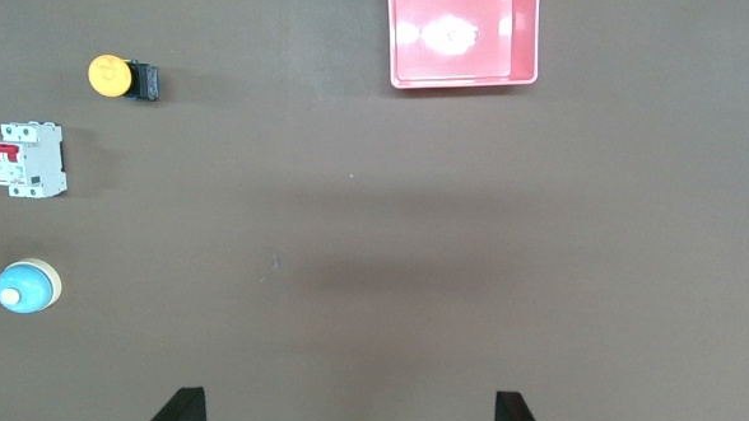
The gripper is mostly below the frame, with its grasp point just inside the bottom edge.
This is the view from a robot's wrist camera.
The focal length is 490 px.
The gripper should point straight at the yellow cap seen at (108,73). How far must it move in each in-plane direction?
25.2 centimeters left, then 16.8 centimeters up

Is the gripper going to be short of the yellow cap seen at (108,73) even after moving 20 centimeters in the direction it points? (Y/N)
Y

